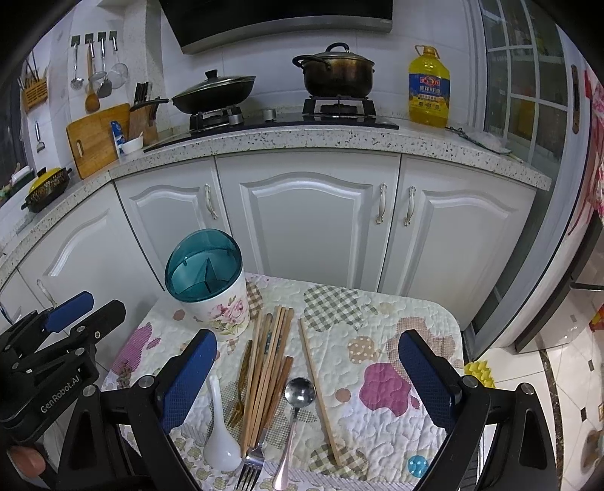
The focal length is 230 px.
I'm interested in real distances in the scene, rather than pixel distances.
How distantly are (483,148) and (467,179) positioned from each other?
0.378ft

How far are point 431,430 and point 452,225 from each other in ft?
1.631

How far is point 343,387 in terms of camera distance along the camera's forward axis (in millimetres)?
289

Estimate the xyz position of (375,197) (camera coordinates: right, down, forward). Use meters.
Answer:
(0.169, -0.166, 0.516)

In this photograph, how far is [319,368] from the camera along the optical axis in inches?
12.33

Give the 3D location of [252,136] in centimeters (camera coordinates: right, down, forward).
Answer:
(-11.1, -28.3, 43.6)

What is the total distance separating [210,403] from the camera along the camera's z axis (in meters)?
0.270

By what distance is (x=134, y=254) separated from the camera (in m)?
0.736

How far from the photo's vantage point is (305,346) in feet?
1.125

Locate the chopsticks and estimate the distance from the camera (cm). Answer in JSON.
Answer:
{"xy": [270, 362], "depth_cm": 31.7}

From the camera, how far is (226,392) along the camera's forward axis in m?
0.284

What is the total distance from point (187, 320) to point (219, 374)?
0.442 ft

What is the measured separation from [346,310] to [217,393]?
0.247 m

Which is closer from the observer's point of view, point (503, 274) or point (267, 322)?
point (267, 322)

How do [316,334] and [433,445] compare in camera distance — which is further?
[316,334]

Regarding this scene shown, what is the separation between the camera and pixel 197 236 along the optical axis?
1.116 ft

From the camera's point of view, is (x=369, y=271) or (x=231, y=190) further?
(x=369, y=271)

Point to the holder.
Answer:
(211, 291)

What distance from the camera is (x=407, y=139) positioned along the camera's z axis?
1.276 ft
